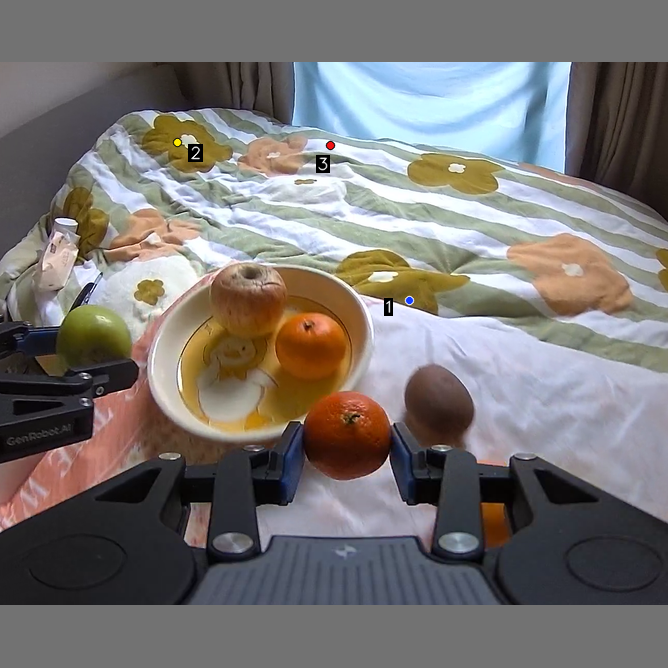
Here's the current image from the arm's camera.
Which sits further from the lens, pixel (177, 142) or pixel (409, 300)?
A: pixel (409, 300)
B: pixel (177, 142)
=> B
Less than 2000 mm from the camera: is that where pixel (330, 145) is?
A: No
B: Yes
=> B
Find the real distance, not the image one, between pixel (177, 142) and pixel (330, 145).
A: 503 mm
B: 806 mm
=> A
